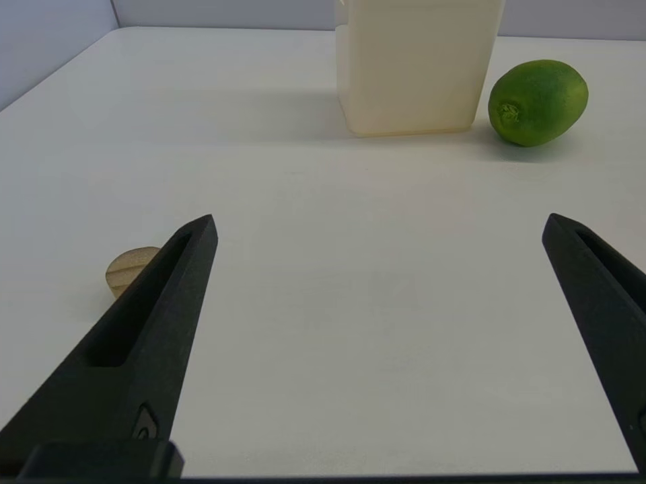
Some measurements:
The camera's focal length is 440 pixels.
Input: What's the depth of the bin at column 414, row 81 in this frame, in millimeters? No need to be exact.
Output: 329 millimeters
Input: Which is closer: the surface at column 42, row 189, the surface at column 212, row 76?
Output: The surface at column 42, row 189
Input: distance from camera to the surface at column 472, row 66, in millimeters? No need to be exact.
Output: 326 millimeters
Input: What distance separates the surface at column 347, row 450 from the camera, in millimeters? No need to be exact.
Output: 169 millimeters
Input: Is the surface at column 640, row 359 nearer to the camera than the surface at column 46, row 175, or the other way round?
Output: The surface at column 640, row 359
Input: Could you check if the surface at column 194, row 194 is closer to the camera than 680 millimeters? (yes/no)
Output: Yes
Input: Roughly how far is the bin at column 414, row 81 from the surface at column 42, row 189 in the actual scene, in millimeters? No need to be exact.
Output: 281 millimeters
